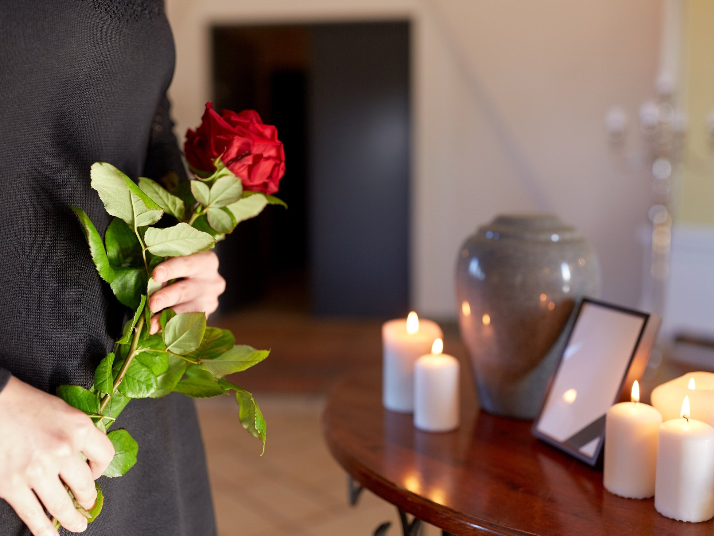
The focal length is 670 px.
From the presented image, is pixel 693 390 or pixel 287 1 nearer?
pixel 693 390

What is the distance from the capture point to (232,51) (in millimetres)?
5121

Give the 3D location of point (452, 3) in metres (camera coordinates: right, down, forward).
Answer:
(0.61, -1.68, 4.27)

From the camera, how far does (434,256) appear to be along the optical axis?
478 centimetres

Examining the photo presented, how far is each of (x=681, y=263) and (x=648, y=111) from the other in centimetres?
87

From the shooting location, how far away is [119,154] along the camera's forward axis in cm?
67

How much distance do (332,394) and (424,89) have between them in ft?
12.7

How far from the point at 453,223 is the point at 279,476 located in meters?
2.79

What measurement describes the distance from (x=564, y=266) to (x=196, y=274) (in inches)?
19.7

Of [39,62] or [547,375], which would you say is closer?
[39,62]

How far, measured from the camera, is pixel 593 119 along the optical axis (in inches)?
163

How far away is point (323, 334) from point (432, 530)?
2483mm

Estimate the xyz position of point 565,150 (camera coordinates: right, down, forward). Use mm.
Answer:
(1337, -751, 4278)

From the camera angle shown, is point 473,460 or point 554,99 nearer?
point 473,460

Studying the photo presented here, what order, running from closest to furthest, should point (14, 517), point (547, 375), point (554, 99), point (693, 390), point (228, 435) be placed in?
point (14, 517) → point (693, 390) → point (547, 375) → point (228, 435) → point (554, 99)

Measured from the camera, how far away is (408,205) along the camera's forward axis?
4788 millimetres

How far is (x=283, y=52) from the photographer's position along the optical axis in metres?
7.26

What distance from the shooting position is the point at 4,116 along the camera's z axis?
569mm

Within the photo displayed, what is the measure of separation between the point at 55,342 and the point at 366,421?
483 millimetres

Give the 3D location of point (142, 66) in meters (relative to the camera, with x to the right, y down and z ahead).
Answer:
(-0.21, -0.20, 0.67)

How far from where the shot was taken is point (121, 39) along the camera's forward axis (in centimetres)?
65

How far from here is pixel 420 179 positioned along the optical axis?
4721 millimetres

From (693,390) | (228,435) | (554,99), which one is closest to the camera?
(693,390)
